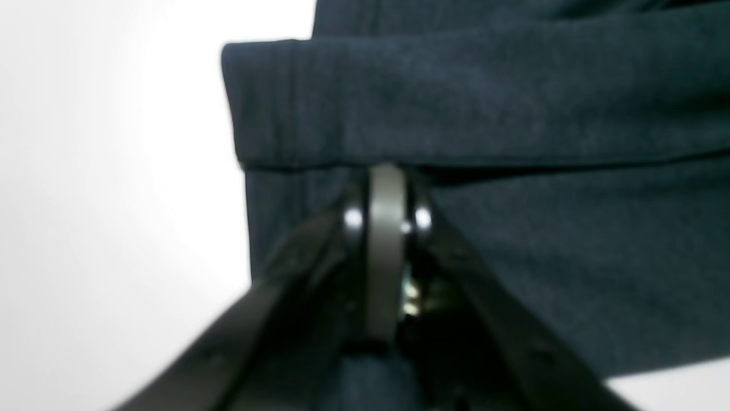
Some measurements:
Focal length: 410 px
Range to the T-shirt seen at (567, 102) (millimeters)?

around 123 mm

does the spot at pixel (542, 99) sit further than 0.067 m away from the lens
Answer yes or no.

yes

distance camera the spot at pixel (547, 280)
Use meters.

around 0.116 m

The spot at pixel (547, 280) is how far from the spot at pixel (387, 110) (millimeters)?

around 69 mm

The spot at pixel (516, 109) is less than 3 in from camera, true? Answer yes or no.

no

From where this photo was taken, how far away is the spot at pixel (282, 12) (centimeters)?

around 13.4 cm

